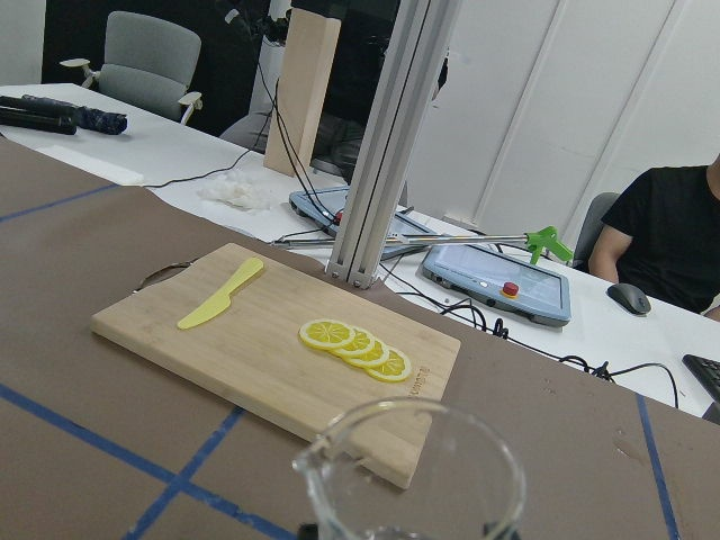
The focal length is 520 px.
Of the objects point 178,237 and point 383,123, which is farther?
point 178,237

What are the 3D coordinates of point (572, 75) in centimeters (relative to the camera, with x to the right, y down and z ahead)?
(90.7, -82.8, 223.8)

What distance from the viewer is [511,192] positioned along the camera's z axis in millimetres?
2498

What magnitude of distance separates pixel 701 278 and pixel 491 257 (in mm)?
807

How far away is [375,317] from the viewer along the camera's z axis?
625 mm

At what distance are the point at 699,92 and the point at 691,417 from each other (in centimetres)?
198.7

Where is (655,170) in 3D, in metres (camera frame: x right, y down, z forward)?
(0.888, -0.296, 1.570)

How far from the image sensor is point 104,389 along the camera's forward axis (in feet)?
1.450

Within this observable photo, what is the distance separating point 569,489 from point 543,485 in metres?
0.027

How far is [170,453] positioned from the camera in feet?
1.325

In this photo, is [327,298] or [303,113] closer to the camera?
[327,298]

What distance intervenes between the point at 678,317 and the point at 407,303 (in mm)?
844

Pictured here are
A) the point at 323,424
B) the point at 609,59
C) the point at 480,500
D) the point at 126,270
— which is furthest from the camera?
the point at 609,59

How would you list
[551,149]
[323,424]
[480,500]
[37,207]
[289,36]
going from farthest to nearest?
[551,149] > [289,36] > [37,207] > [323,424] > [480,500]

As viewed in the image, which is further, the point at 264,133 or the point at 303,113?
the point at 264,133

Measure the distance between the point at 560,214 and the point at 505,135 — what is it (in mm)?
457

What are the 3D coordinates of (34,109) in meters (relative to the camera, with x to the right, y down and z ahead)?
(-0.741, -0.359, 1.174)

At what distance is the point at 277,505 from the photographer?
0.389 metres

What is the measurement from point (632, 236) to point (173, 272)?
4.670 feet

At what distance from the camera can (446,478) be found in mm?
279

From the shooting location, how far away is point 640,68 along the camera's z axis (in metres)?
2.153

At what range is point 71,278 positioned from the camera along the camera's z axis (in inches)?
22.35

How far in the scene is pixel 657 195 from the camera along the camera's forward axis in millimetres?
1538
